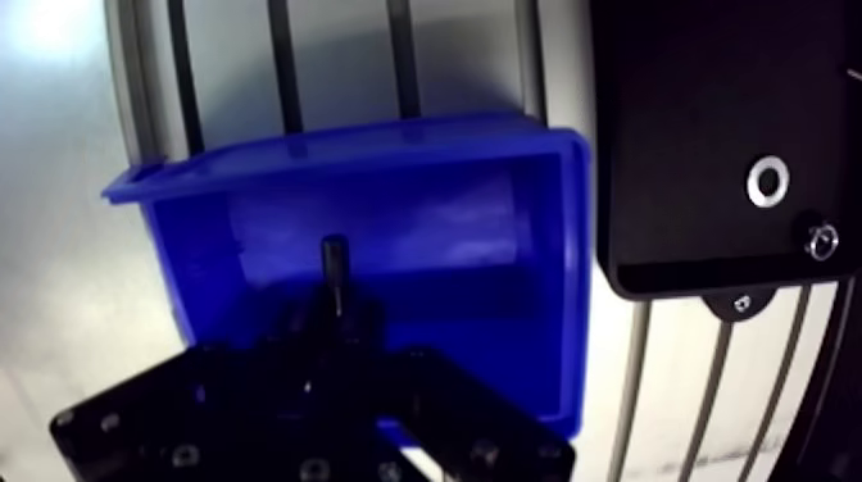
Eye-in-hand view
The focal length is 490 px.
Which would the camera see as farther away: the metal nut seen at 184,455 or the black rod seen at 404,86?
the black rod
